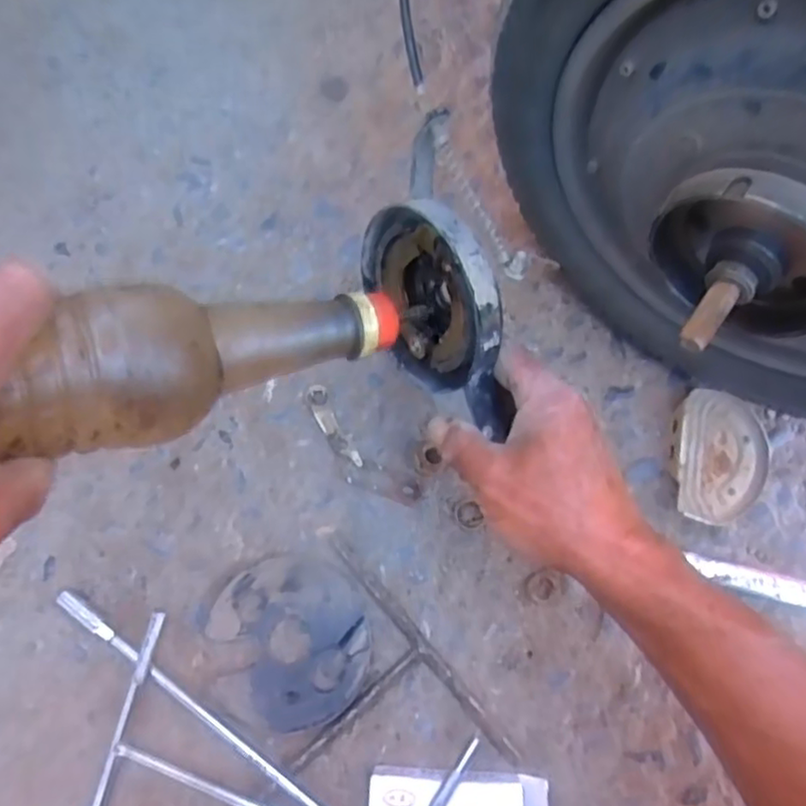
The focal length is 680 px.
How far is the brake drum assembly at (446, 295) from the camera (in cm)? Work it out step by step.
Edges: (416, 134), (502, 441)
True size ≈ 17.8 cm
Size in pixels = √((502 - 416)² + (441 - 134)²) = 319 px
Distance from the camera = focal length · true size / size in pixels = 680 · 17.8 / 319 = 37.9 cm
